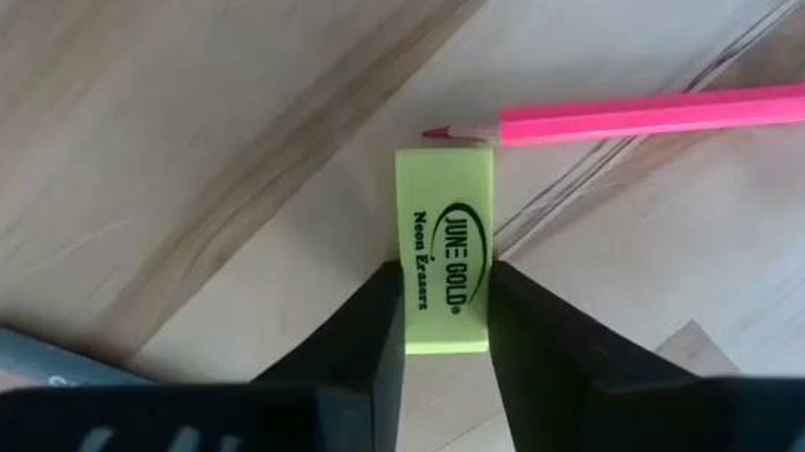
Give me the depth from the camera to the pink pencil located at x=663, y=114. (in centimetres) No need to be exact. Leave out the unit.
9

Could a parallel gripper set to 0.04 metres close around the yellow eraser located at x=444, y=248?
yes

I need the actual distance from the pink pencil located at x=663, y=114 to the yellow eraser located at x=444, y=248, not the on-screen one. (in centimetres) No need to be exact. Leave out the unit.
5

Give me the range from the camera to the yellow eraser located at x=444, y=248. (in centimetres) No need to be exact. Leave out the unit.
10

